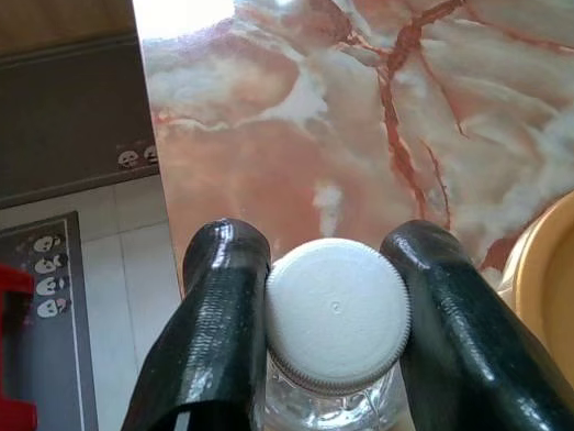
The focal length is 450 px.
point x=390, y=252 depth estimate (metres) ... 0.10
depth of point x=181, y=124 (metres) ... 0.27
point x=175, y=236 range from camera (metres) ... 0.24
distance camera to point x=79, y=293 (metres) ... 0.99
point x=346, y=4 distance from lens (metres) ... 0.32
point x=250, y=154 distance from lens (metres) ... 0.26
